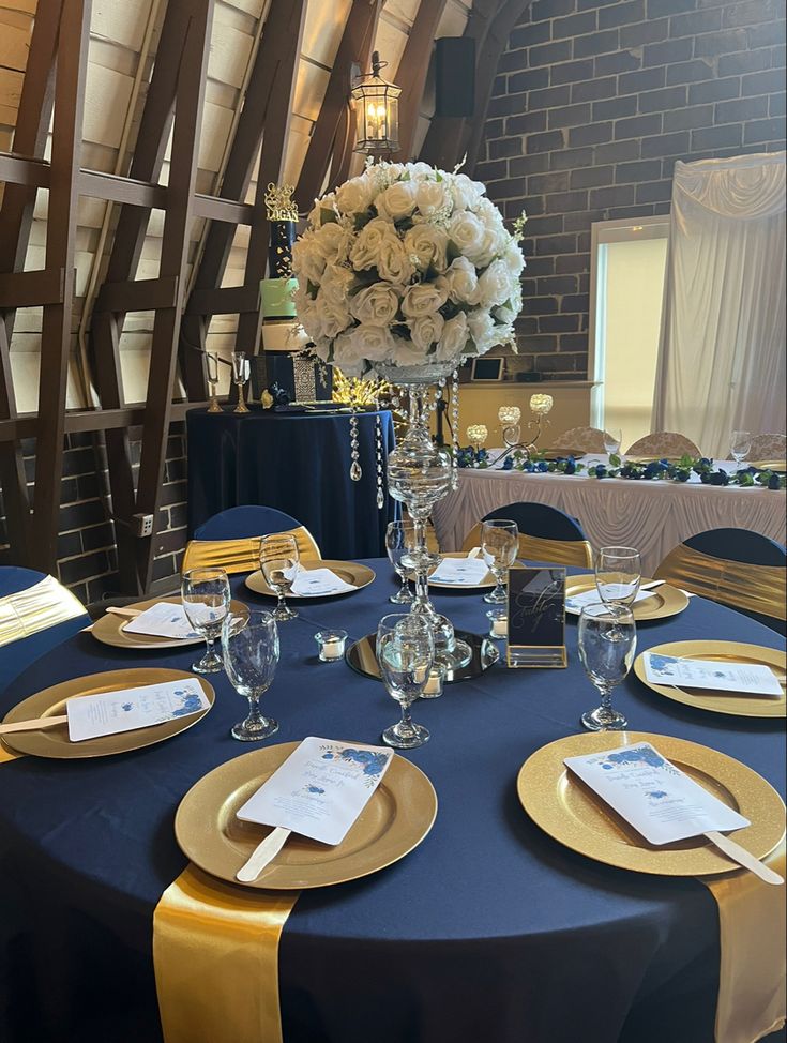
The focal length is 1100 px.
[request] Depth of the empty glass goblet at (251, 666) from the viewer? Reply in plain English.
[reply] Estimated at 1.48 meters.
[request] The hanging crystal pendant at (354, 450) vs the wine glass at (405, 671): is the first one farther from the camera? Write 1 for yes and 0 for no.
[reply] 1
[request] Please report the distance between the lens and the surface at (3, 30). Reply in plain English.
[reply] 3.04 meters, roughly.
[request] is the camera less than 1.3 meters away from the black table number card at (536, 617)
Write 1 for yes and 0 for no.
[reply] 0
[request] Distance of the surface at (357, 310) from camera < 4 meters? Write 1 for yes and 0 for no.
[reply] 1
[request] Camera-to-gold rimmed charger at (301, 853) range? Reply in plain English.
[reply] I'd estimate 1.25 meters.
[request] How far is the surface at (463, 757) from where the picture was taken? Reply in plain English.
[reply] It's 1.43 meters away.
